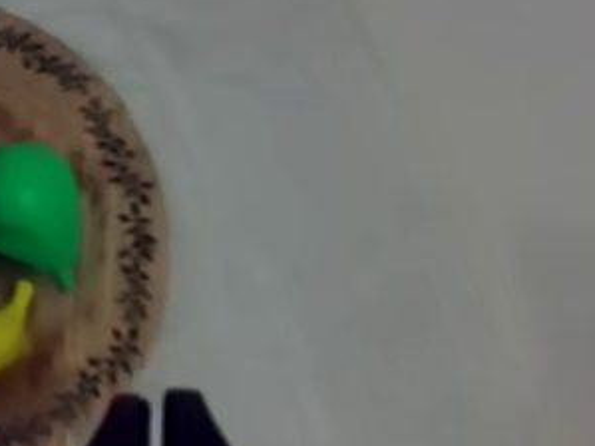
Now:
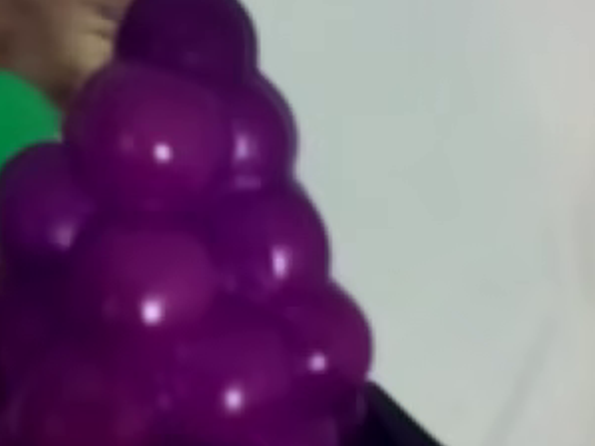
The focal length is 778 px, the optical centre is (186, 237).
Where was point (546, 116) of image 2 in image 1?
[412, 171]
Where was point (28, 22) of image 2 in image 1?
[42, 123]
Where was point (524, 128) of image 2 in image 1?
[396, 180]
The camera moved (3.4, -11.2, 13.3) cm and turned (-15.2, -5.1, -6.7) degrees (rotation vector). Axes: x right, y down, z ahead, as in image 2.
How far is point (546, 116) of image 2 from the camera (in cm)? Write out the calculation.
Same point in image 1: (412, 171)
Lens distortion: too large to triangulate
Depth by eye ≈ 42.6 cm
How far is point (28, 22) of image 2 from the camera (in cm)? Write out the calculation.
Same point in image 1: (42, 123)
Lens distortion: too large to triangulate
Depth by eye ≈ 31.6 cm
